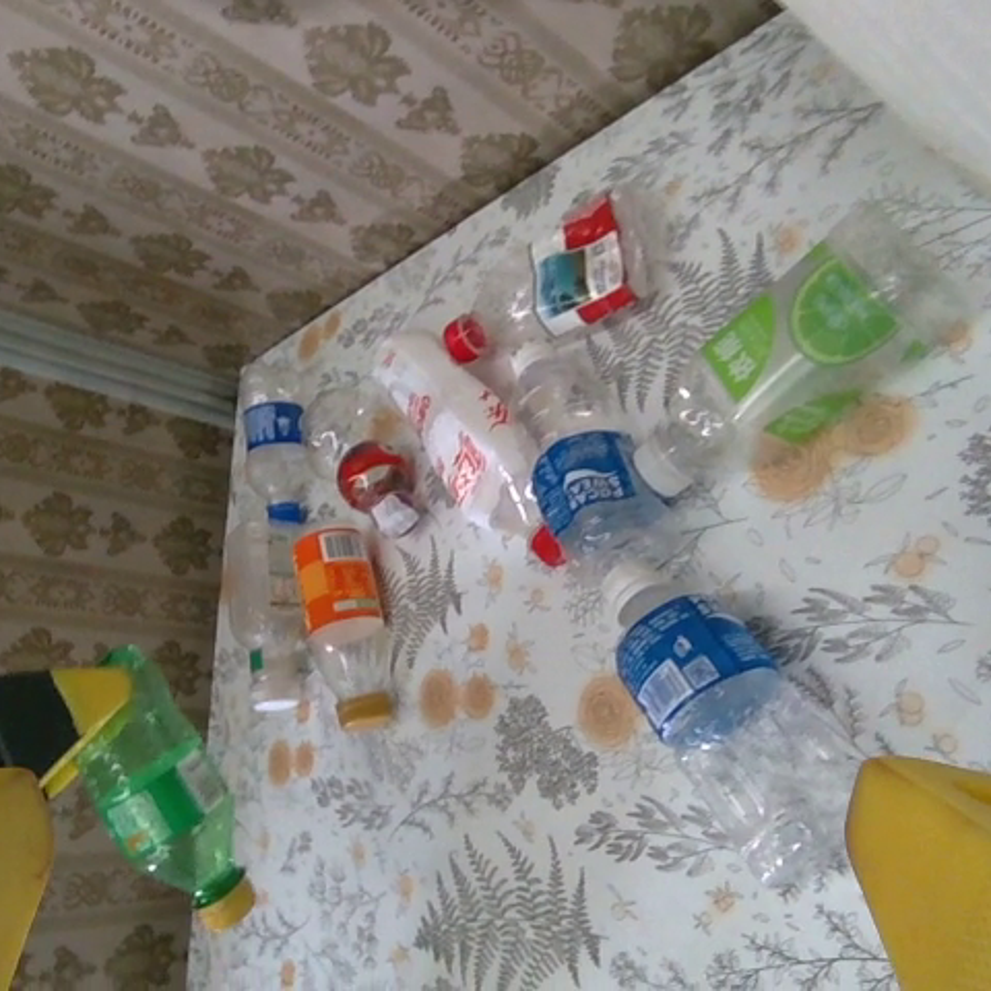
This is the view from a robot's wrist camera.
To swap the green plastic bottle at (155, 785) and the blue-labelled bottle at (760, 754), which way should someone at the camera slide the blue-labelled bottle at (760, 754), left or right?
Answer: Left.
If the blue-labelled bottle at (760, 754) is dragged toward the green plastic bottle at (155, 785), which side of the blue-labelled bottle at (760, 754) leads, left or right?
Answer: Left.
